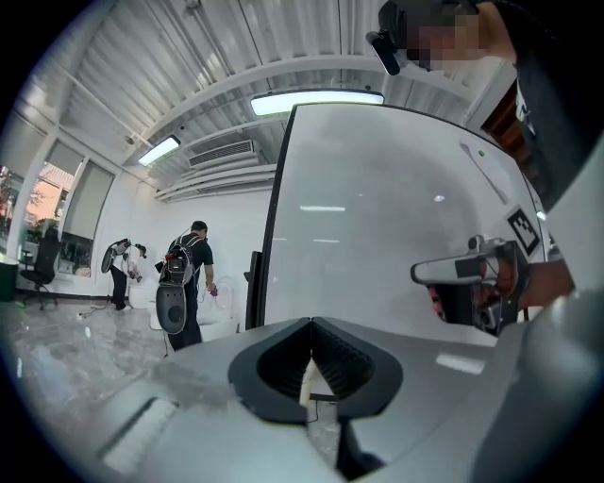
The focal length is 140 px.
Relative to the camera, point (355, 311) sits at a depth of 27.4 centimeters.
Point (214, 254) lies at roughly 194.7 centimeters from the camera.
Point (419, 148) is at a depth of 30.9 centimeters.
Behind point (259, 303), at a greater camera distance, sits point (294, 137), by 8.3 centimeters.
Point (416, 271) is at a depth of 14.6 centimeters.
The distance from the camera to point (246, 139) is 157.2 centimeters.
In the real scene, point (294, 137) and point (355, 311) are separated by 49.5 centimeters, point to point.
